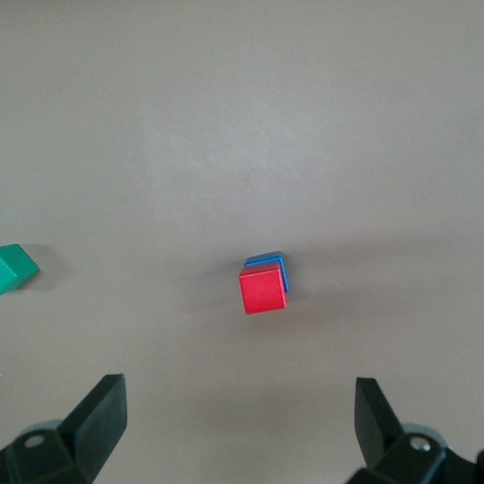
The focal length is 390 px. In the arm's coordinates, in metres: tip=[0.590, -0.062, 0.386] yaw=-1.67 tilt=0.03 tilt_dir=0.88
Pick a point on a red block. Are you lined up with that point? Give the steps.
Red block: pixel (261, 281)
Spot straight below the gripper: (264, 268)
Error right in the picture ~ -0.003 m
Error up in the picture ~ -0.015 m
Picture right, in the arm's axes = (cos(yaw), sin(yaw)) = (cos(-1.67), sin(-1.67)) = (-0.099, -0.995)
Picture up, in the arm's axes = (-sin(yaw), cos(yaw)) = (0.995, -0.099)
Move = error right * picture right + error up * picture up = -0.003 * (-0.099, -0.995) + (-0.015) * (0.995, -0.099) = (-0.015, 0.004) m
Goal = tip + move = (0.590, -0.062) + (-0.015, 0.004) = (0.575, -0.058) m
Distance to move = sqrt((-0.015)**2 + 0.004**2) = 0.016 m
Lined up (within 0.02 m)? 0.016 < 0.02, so yes
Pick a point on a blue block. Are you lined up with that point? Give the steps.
Blue block: pixel (274, 256)
Spot straight below the gripper: (264, 268)
Error right in the picture ~ 0.012 m
Error up in the picture ~ 0.007 m
Picture right, in the arm's axes = (cos(yaw), sin(yaw)) = (cos(-1.67), sin(-1.67)) = (-0.099, -0.995)
Picture up, in the arm's axes = (-sin(yaw), cos(yaw)) = (0.995, -0.099)
Move = error right * picture right + error up * picture up = 0.012 * (-0.099, -0.995) + 0.007 * (0.995, -0.099) = (0.006, -0.013) m
Goal = tip + move = (0.590, -0.062) + (0.006, -0.013) = (0.596, -0.075) m
Distance to move = sqrt(0.006**2 + (-0.013)**2) = 0.014 m
Lined up (within 0.02 m)? 0.014 < 0.02, so yes
